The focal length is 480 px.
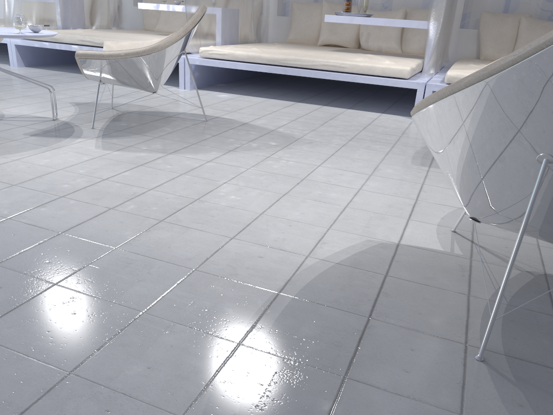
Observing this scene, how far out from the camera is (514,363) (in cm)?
113

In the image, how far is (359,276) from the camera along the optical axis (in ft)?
4.82

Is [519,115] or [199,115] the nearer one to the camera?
[519,115]

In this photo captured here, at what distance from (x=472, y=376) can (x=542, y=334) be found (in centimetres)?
31

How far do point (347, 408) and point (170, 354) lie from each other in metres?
0.41

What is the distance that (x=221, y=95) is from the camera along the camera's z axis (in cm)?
443

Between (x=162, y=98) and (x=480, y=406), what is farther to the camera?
(x=162, y=98)

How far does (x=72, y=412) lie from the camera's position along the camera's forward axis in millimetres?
920

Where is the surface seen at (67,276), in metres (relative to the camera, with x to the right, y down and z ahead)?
(-0.60, 0.20, 1.37)

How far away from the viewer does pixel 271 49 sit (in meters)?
4.66

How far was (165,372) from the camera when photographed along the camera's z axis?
1.03 meters

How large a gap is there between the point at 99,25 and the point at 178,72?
155 centimetres

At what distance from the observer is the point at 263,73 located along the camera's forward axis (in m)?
6.09

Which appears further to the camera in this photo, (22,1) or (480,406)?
(22,1)

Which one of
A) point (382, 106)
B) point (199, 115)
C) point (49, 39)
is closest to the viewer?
point (199, 115)

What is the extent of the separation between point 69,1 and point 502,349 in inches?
251

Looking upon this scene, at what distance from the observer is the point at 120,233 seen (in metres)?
1.65

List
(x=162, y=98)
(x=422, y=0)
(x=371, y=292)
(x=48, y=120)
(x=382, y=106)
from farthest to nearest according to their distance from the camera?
(x=422, y=0) → (x=382, y=106) → (x=162, y=98) → (x=48, y=120) → (x=371, y=292)

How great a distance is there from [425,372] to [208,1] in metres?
4.38

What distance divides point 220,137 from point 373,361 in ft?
6.88

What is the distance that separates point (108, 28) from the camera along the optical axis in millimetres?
6643

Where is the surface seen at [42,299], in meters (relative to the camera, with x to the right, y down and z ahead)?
(-0.61, 0.24, 1.26)

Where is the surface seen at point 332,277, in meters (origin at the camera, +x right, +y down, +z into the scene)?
(0.17, 0.21, 1.46)
